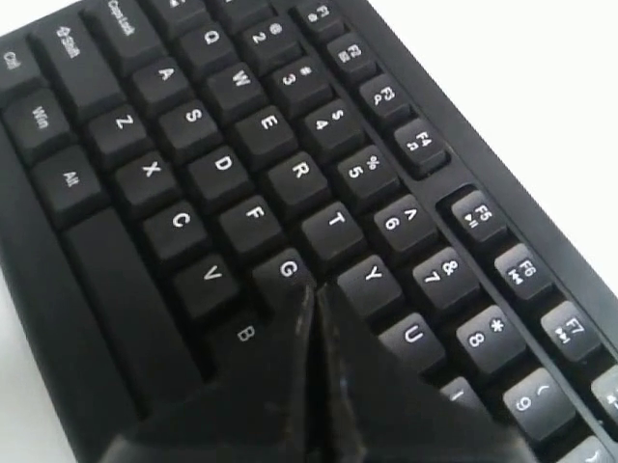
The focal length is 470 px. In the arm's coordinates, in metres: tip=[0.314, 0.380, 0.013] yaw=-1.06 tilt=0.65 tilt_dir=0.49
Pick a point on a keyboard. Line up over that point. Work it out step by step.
Keyboard: pixel (203, 151)
Where the gripper would land: (313, 346)
Gap right in the image ≈ -0.034 m
Gap up in the image ≈ 0.056 m
Image right, in the arm's axes = (cos(yaw), sin(yaw)) = (cos(-1.06), sin(-1.06)) = (0.489, -0.872)
Image up, in the arm's axes = (-sin(yaw), cos(yaw)) = (0.872, 0.489)
Move = gap right × image right + gap up × image up = -0.034 × (0.489, -0.872) + 0.056 × (0.872, 0.489) = (0.032, 0.057) m
Goal = tip + move = (0.314, 0.380) + (0.032, 0.057) = (0.346, 0.437) m
Distance to move = √(0.032² + 0.057²) = 0.065 m
Lined up already (within 0.02 m)? 0.065 ≥ 0.02, so no
